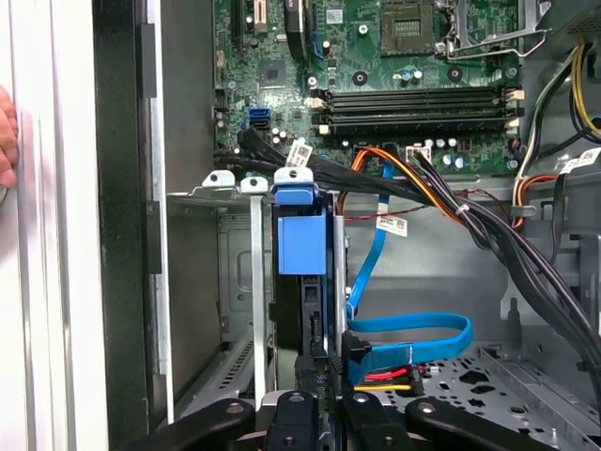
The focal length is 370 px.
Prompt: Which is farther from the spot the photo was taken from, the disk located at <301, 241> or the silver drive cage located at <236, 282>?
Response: The silver drive cage

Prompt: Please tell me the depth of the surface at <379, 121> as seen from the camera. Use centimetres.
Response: 28.8 centimetres

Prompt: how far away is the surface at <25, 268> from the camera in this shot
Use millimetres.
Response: 353 millimetres

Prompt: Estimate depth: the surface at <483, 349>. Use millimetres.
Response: 314 millimetres

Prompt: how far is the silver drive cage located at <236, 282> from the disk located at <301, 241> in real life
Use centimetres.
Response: 17.4 centimetres

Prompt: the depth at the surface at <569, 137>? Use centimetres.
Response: 29.9 centimetres

